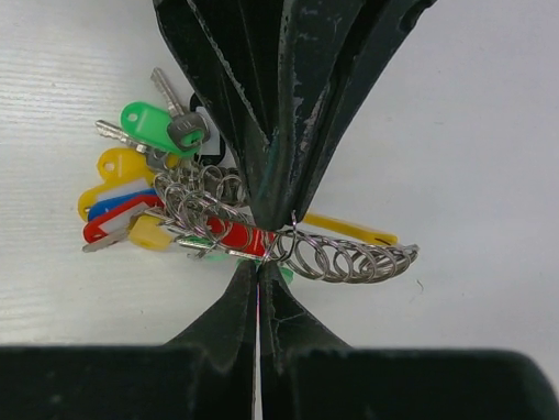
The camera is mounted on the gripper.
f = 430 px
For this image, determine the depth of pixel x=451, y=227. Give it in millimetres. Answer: 331
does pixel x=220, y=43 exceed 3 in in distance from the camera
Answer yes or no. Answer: yes
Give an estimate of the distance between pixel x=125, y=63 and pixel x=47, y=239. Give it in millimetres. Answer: 110
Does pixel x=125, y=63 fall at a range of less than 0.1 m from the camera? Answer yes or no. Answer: no
